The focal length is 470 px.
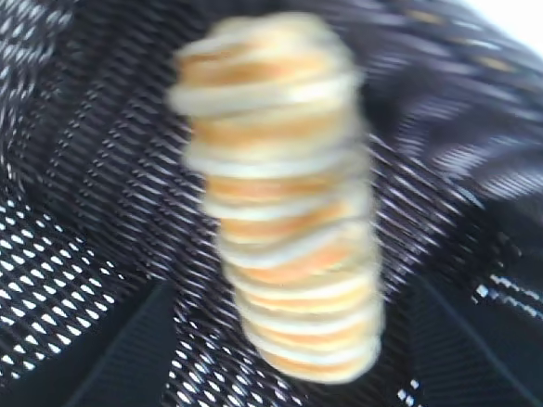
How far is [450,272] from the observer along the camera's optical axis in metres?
0.246

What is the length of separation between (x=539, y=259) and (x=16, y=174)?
28.8 centimetres

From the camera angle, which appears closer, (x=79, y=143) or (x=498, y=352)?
(x=498, y=352)

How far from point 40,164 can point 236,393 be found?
17.2 centimetres

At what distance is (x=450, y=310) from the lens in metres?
0.098

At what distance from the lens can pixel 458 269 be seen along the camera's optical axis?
245mm

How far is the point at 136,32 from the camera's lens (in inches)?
10.36

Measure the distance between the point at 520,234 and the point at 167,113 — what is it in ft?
0.638

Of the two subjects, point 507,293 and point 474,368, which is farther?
point 507,293

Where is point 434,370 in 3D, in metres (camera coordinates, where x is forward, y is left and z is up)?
(0.107, -0.036, -0.037)

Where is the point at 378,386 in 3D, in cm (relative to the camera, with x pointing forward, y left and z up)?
(25.6, -5.7, -9.7)

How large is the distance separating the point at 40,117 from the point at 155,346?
216 millimetres

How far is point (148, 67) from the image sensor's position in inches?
10.37

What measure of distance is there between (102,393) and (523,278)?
22.0 cm

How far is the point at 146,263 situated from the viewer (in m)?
0.274

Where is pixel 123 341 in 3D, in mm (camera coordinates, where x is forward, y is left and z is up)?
(91, 28, -26)

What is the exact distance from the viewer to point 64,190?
279mm

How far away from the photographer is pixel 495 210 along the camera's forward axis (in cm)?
23.8

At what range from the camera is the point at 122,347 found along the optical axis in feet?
0.297

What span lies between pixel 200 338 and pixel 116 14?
18.6 cm

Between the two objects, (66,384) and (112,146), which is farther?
(112,146)
